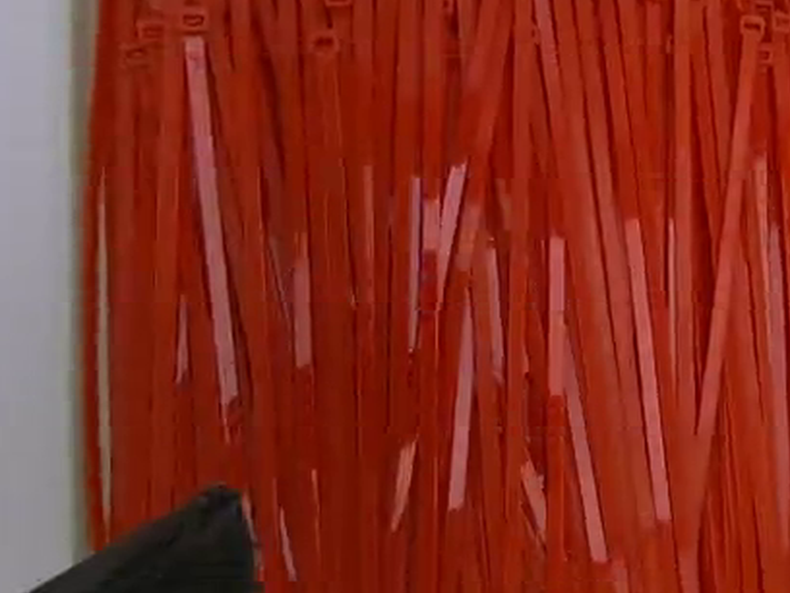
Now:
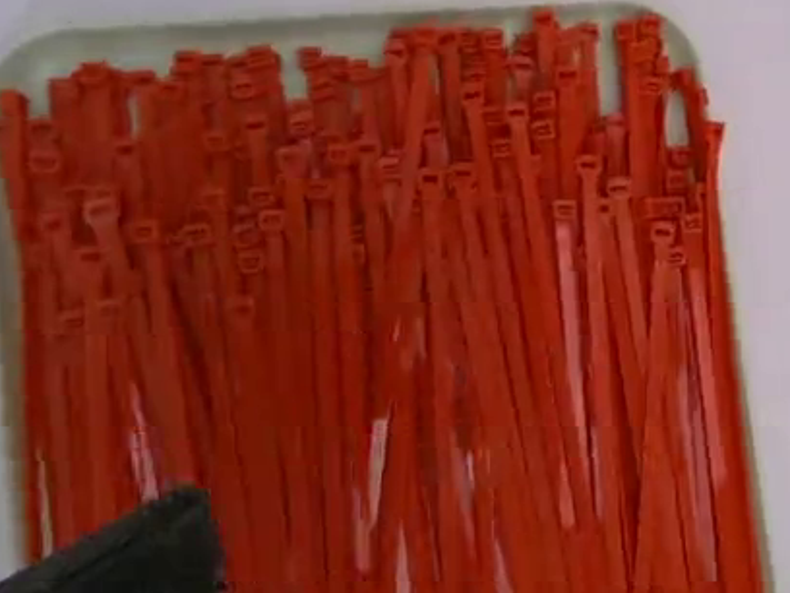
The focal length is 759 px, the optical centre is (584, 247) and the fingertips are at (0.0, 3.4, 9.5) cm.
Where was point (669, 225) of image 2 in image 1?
[759, 20]
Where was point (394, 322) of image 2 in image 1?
[477, 78]
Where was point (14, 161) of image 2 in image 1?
out of view
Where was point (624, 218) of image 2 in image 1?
[715, 8]
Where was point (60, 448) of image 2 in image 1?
[125, 170]
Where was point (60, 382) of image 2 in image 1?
[131, 99]
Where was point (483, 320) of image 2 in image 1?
[567, 88]
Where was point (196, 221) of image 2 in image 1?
out of view
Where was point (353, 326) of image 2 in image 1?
[436, 75]
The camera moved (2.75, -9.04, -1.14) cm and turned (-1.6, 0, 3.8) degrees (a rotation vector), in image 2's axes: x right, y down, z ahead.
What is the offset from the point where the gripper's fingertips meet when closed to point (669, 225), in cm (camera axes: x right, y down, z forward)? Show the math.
In image 1: (759, 20)
Lens distortion: small
Corrected for the turn = (759, 20) rotated by (1.6, 0, -3.8) degrees = (744, -15)
Shift in y = -15 − 225 = -240 px
Pixels from centre = -15 − 247 = -262 px
Depth = (focal length × move down − pixels from centre × move ahead) ÷ shift = (759 × (-9.04) − (-262) × (-1.14)) ÷ (-240) = (-6861.36 − 298.68) ÷ (-240) = -7160.04 ÷ (-240) = 29.8 cm
Right of the camera = (x − centre x) × depth ÷ focal length = (669 − 584) × 29.8 ÷ 759 = 3.3 cm
Down from the camera = (y − centre y) × depth ÷ focal length = (225 − 247) × 29.8 ÷ 759 = -0.9 cm
Offset = (right, down, depth) − fingertips = (3.3, -0.9, 29.8) − (0.0, 3.4, 9.5) = (3.3, -4.3, 20.3) cm
Between the fingers? no
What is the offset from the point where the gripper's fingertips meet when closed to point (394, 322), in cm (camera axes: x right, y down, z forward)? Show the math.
In image 1: (477, 78)
Lens distortion: small
Corrected for the turn = (477, 78) rotated by (1.6, 0, -3.8) degrees = (465, 63)
Shift in y = 63 − 322 = -259 px
Pixels from centre = 63 − 247 = -184 px
Depth = (focal length × move down − pixels from centre × move ahead) ÷ shift = (759 × (-9.04) − (-184) × (-1.14)) ÷ (-259) = (-6861.36 − 209.76) ÷ (-259) = -7071.12 ÷ (-259) = 27.3 cm
Right of the camera = (x − centre x) × depth ÷ focal length = (394 − 584) × 27.3 ÷ 759 = -6.8 cm
Down from the camera = (y − centre y) × depth ÷ focal length = (322 − 247) × 27.3 ÷ 759 = 2.7 cm
Offset = (right, down, depth) − fingertips = (-6.8, 2.7, 27.3) − (0.0, 3.4, 9.5) = (-6.8, -0.7, 17.8) cm
Between the fingers? no
